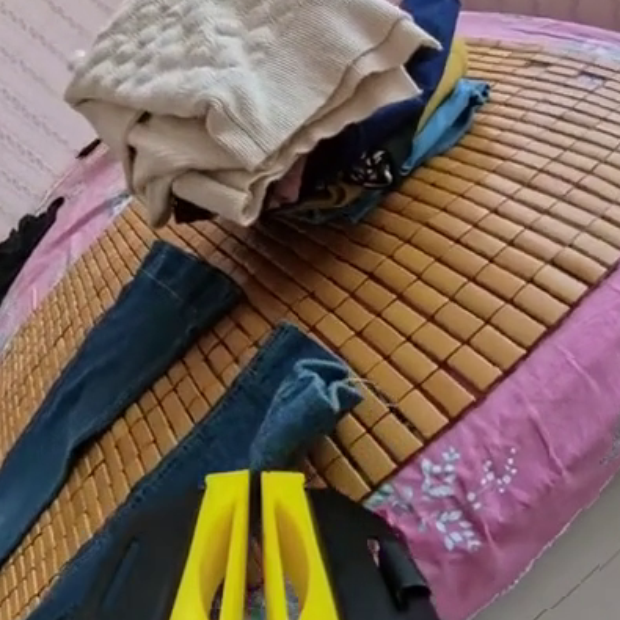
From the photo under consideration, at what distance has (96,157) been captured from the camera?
1.430 meters

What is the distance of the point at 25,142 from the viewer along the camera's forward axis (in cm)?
161.1

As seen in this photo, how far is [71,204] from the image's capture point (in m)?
1.245

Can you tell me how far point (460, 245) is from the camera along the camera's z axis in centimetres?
39.2

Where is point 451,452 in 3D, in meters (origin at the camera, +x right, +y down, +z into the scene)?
(0.099, 0.092, 0.284)

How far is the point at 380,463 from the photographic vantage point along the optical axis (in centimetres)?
29.9

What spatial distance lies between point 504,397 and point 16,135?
201.3 cm

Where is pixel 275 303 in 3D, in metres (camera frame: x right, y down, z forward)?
(-0.035, -0.007, 0.460)

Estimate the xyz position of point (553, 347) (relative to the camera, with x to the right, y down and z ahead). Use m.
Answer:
(0.174, 0.016, 0.296)

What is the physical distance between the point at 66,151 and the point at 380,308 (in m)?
1.854

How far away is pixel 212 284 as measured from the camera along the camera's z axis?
1.715ft

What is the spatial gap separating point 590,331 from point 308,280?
26.5 cm

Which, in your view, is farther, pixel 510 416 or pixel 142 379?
pixel 142 379

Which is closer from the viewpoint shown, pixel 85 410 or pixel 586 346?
pixel 586 346

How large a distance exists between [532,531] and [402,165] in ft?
1.130

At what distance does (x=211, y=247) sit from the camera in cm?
60.7

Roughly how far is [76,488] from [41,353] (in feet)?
1.256

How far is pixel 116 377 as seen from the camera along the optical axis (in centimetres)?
52.8

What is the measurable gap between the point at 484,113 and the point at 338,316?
1.080 feet

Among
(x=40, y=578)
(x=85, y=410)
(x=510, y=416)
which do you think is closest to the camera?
(x=510, y=416)

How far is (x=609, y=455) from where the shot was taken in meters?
0.318

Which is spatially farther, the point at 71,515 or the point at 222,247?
the point at 222,247

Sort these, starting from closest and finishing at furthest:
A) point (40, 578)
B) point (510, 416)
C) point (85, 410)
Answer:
point (510, 416) < point (40, 578) < point (85, 410)
